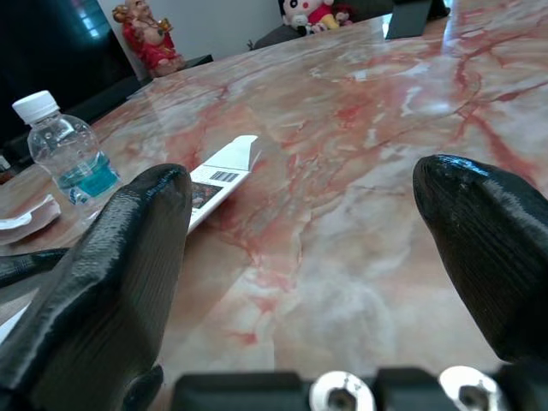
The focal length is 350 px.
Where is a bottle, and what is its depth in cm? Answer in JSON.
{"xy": [69, 154], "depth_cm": 30.3}
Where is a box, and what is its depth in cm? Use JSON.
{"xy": [218, 175], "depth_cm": 28.7}
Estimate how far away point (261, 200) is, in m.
0.304
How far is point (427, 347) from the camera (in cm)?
16.1
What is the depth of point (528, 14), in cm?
49.0
